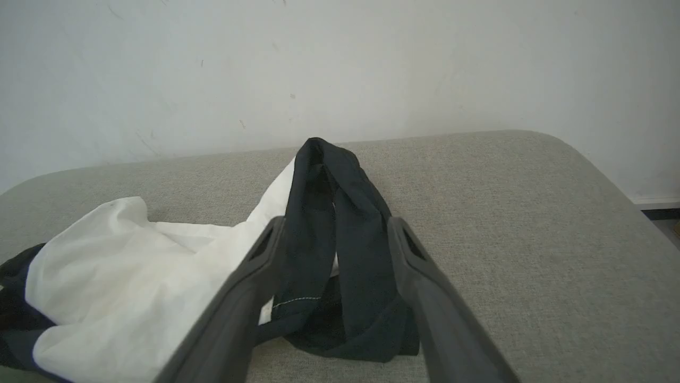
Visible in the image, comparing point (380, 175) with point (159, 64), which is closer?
point (380, 175)

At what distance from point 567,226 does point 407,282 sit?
26.7cm

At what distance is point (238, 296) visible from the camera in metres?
0.07

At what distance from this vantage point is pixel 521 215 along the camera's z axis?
0.27m

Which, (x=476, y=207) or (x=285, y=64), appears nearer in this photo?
(x=476, y=207)

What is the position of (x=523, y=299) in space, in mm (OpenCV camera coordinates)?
(146, 86, 202)

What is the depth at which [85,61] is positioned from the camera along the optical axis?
49.1 centimetres

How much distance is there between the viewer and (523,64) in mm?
433

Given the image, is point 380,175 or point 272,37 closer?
point 380,175

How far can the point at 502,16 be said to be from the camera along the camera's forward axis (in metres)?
0.39

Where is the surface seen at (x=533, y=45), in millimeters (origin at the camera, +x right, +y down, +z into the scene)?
(317, -235, 412)

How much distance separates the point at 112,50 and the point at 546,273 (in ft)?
2.40

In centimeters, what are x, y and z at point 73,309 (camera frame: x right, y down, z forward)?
(-22.4, 10.1, 21.0)

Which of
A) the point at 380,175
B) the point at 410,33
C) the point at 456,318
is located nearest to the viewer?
the point at 456,318

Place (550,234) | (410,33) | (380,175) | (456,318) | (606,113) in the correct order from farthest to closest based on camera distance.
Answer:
(606,113), (410,33), (380,175), (550,234), (456,318)

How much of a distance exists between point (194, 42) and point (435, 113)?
45.8cm

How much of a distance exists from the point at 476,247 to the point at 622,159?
587 mm

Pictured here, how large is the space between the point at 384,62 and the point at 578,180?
0.33 meters

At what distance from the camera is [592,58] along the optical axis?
0.41 metres

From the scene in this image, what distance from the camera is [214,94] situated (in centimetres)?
52.0

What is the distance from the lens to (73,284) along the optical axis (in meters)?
0.22

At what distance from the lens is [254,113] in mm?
539

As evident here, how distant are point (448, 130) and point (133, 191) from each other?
564 millimetres
